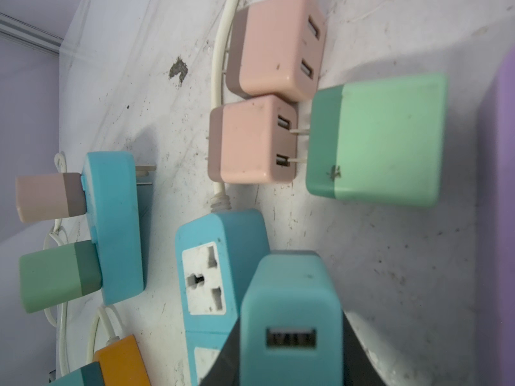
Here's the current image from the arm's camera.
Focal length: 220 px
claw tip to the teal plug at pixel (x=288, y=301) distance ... 0.05m
